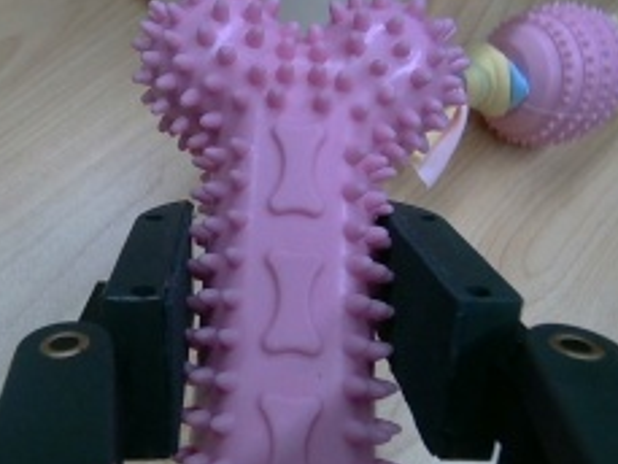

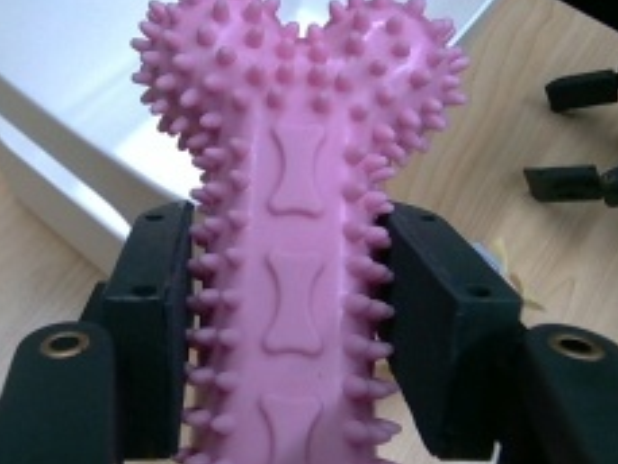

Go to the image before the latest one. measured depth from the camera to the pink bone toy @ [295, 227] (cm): 8.6
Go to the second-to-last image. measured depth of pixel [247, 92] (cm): 9.1
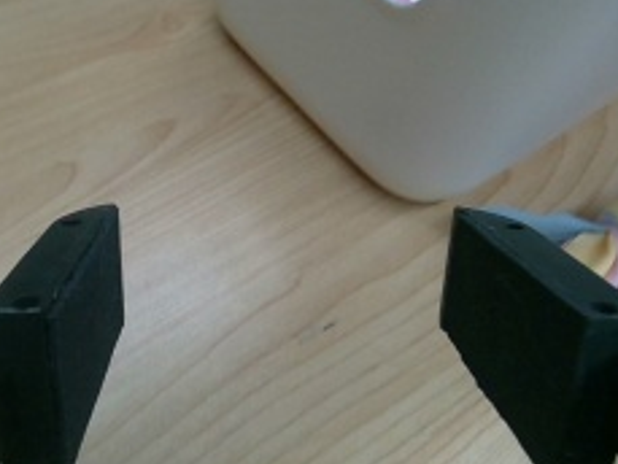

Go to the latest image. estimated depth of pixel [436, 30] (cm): 19.8
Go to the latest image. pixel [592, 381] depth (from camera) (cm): 7.4
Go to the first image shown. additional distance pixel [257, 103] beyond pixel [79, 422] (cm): 3.6
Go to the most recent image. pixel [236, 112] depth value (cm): 27.4
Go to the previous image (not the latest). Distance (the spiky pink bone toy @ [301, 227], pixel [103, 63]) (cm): 29.4
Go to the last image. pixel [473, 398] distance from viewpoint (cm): 23.0
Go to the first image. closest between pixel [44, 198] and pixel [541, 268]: pixel [44, 198]
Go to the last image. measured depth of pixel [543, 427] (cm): 8.0
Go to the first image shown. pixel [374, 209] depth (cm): 9.3
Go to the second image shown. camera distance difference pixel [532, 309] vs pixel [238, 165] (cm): 26.0
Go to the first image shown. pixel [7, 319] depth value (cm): 19.2
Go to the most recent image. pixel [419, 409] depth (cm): 22.2
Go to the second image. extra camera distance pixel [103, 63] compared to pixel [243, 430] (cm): 25.9
